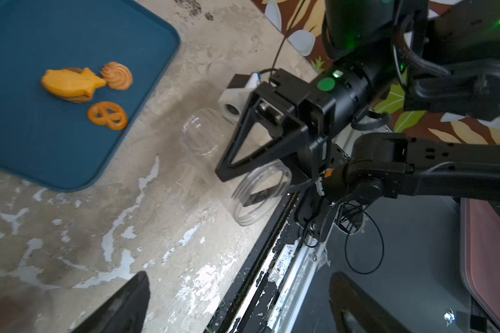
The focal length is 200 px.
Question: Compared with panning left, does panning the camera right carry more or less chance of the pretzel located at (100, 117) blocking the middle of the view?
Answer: less

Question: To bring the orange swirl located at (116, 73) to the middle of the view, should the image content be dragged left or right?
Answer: right

